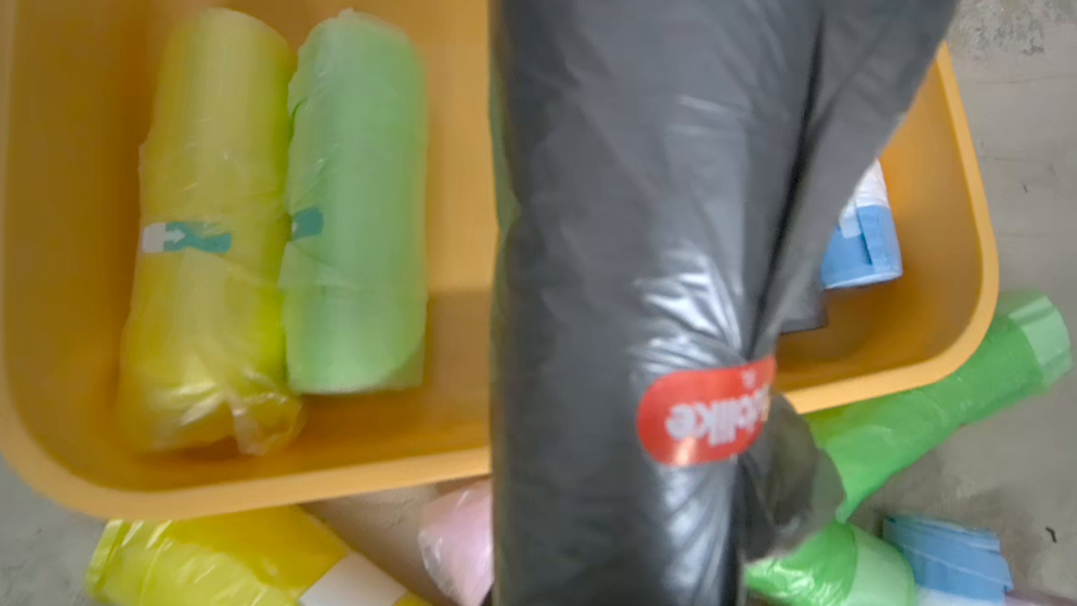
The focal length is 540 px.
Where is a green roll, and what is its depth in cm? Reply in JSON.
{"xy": [355, 262], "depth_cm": 19.5}
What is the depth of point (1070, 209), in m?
0.32
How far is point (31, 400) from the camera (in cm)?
15.6
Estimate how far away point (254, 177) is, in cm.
20.2
